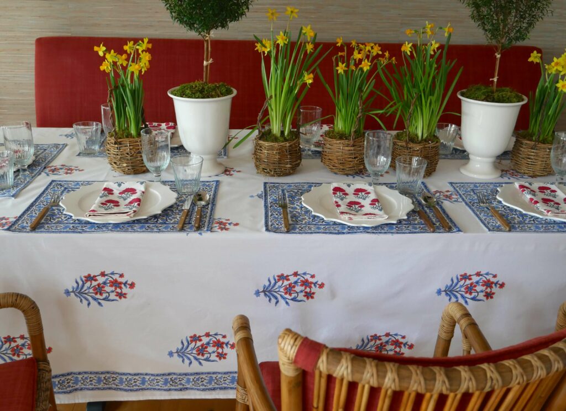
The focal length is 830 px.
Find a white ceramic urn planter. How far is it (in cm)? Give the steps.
Position in the image: (204, 127)
Endpoints: (197, 98), (213, 175)
Apparent size = sqrt((213 - 197)^2 + (175 - 98)^2) = 79 px
Real size ≈ 20.0 cm
Distance from the camera = focal length * real size / apparent size = 830 * 20.0 / 79 = 210.1 cm
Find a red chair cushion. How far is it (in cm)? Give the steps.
Position in the image: (232, 67)
Endpoints: (35, 77), (538, 74)
Apparent size = sqrt((538 - 35)^2 + (77 - 74)^2) = 503 px
Real size ≈ 185.4 cm
Distance from the camera = focal length * real size / apparent size = 830 * 185.4 / 503 = 305.9 cm
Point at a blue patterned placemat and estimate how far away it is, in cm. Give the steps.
Position in the image: (135, 225)
Endpoints: (14, 220), (213, 212)
Apparent size = sqrt((213 - 14)^2 + (220 - 212)^2) = 199 px
Real size ≈ 45.5 cm
Distance from the camera = focal length * real size / apparent size = 830 * 45.5 / 199 = 189.8 cm
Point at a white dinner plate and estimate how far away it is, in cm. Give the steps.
Position in the image: (94, 189)
Endpoints: (61, 204), (176, 199)
Apparent size = sqrt((176 - 61)^2 + (204 - 199)^2) = 115 px
Real size ≈ 27.6 cm
Distance from the camera = focal length * real size / apparent size = 830 * 27.6 / 115 = 199.2 cm
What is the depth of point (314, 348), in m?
1.335
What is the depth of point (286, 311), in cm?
191.2
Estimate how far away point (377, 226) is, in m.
1.897
